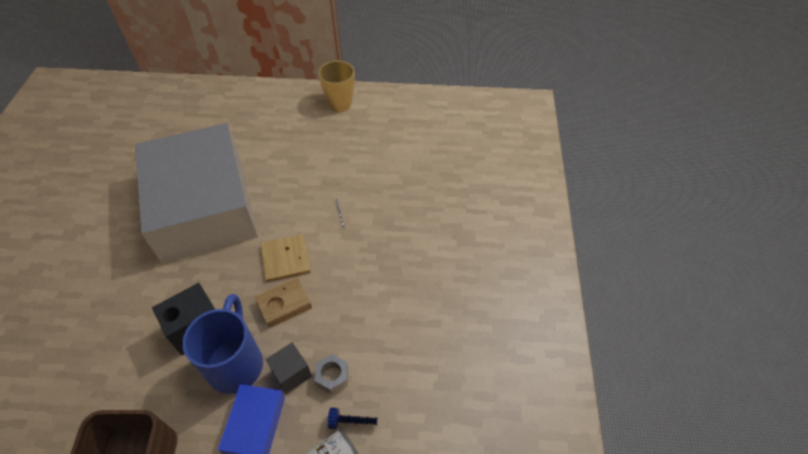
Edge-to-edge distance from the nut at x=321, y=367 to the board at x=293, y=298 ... 3 inches
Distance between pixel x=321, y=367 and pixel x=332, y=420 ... 3 inches
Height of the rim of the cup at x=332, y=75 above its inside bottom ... 3 inches
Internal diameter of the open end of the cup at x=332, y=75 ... 2 inches
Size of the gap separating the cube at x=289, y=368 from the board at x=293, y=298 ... 2 inches
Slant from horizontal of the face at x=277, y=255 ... 0°
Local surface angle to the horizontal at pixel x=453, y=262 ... 0°
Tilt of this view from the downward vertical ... 36°
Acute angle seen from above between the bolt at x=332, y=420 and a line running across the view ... 4°
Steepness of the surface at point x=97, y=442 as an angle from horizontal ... 90°
